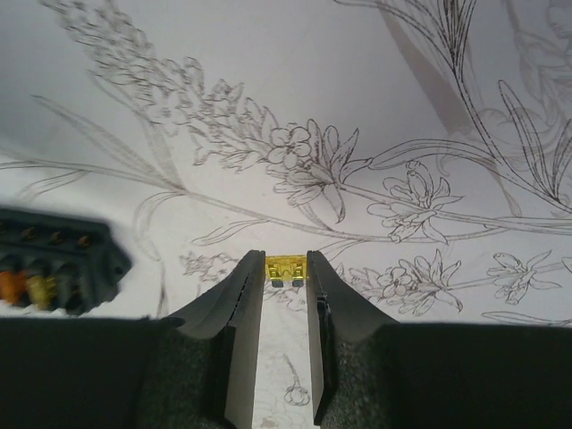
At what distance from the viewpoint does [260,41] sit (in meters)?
0.151

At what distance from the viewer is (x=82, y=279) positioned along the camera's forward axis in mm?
183

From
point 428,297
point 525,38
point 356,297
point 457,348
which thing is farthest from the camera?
point 428,297

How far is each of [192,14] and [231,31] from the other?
0.057ft

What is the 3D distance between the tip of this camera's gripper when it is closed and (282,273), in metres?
0.007

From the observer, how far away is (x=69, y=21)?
0.497ft

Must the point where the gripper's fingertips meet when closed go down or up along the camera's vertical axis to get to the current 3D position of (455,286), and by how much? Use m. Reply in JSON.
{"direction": "down", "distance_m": 0.023}

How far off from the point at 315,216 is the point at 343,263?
0.112ft

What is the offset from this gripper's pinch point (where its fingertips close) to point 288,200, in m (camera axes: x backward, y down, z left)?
(-0.036, -0.026, -0.005)

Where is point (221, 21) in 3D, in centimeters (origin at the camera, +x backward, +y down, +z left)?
(-14.8, -8.3, 2.9)

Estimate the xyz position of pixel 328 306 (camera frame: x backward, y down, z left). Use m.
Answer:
(-0.087, 0.022, -0.010)

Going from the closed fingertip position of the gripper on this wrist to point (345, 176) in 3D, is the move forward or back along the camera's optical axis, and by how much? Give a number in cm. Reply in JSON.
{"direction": "forward", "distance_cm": 2.8}

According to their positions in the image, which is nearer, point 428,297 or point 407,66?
point 407,66

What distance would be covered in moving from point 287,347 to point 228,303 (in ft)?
0.534

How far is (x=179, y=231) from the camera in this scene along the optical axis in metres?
0.198

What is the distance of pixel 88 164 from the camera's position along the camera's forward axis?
183mm

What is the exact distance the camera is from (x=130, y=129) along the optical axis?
0.172m

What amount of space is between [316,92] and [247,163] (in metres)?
0.048

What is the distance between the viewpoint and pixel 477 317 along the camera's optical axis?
21.4 cm

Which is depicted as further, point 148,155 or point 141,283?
point 141,283

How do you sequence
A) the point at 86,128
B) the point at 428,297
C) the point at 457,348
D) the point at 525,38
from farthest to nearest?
the point at 428,297
the point at 86,128
the point at 525,38
the point at 457,348

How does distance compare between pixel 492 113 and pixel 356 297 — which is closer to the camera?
pixel 356 297

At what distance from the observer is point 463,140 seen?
0.165 m

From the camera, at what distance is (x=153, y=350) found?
0.037 meters

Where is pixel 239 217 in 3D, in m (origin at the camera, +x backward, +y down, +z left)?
(-0.192, 0.000, 0.027)

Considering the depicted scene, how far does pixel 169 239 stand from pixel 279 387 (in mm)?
138

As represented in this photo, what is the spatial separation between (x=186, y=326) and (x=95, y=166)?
147 millimetres
